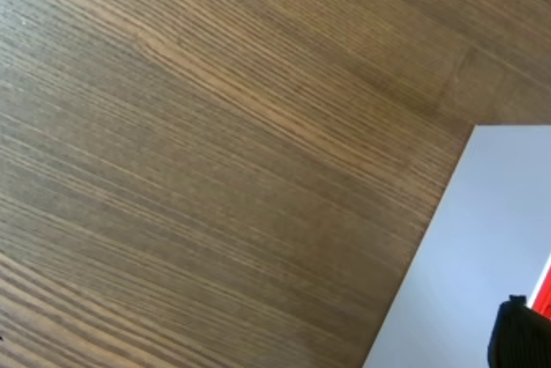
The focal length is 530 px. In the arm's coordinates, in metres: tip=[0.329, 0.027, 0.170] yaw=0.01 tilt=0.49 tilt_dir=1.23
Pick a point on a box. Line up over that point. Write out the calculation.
Box: at (527, 166)
Where the gripper would land: (179, 205)
Offset right in the image ≈ 0.161 m
Offset up in the image ≈ 0.022 m
Image right, in the arm's axes = (cos(yaw), sin(yaw)) = (cos(0.01), sin(0.01)) = (1.000, 0.010)
Image up, in the arm's axes = (-sin(yaw), cos(yaw)) = (-0.010, 1.000)
Move = offset right × image right + offset up × image up = 0.161 × (1.000, 0.010) + 0.022 × (-0.010, 1.000) = (0.161, 0.024) m
New position = tip + move = (0.329, 0.027) + (0.161, 0.024) = (0.490, 0.051) m
Distance to move = √(0.161² + 0.024²) = 0.163 m
Lined up to begin with (within 0.02 m)? 0.163 ≥ 0.02, so no
